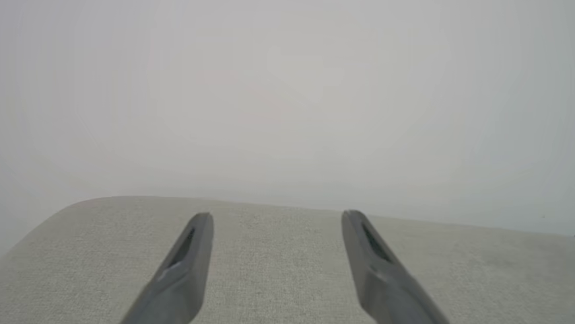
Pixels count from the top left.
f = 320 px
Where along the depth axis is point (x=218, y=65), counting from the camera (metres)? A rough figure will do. 0.48 metres
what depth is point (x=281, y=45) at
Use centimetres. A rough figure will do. 48 centimetres
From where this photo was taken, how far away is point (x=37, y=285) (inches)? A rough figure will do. 11 inches
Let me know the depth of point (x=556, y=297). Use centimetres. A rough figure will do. 31 centimetres
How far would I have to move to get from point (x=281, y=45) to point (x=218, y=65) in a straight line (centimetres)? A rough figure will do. 10 centimetres
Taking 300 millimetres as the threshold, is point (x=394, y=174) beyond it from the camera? yes
